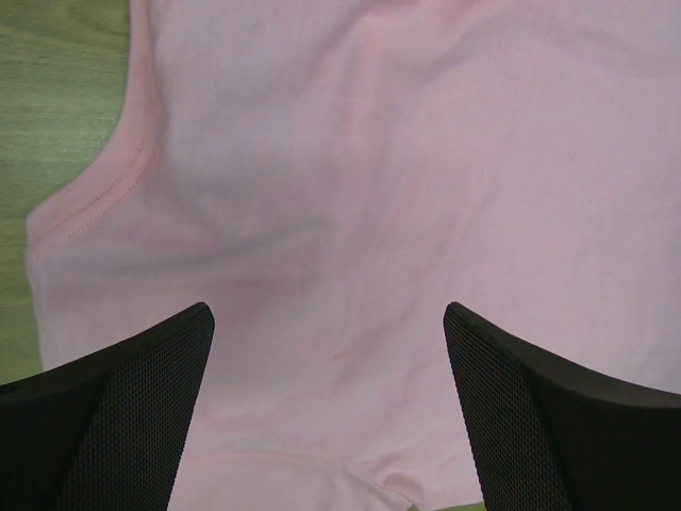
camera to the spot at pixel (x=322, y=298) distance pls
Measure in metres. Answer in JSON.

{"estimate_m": 0.247}

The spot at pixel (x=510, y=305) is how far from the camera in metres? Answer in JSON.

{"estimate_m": 0.291}

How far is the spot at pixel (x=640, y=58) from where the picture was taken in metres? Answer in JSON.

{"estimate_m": 0.285}

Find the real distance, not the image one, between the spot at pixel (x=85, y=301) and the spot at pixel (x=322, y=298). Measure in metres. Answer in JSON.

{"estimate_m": 0.124}

